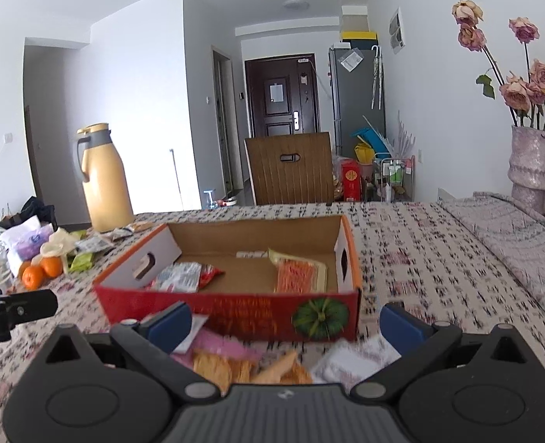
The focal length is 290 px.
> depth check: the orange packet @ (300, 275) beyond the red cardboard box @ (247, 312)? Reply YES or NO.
YES
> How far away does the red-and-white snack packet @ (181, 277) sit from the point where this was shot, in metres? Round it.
Around 0.39 metres.
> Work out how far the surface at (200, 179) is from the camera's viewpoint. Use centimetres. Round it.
Somewhere near 300 centimetres.
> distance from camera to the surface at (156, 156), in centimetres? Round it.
Roughly 288 centimetres from the viewpoint.
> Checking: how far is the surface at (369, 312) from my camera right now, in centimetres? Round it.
Estimated at 33 centimetres.
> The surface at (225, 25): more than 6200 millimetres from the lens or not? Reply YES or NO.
NO
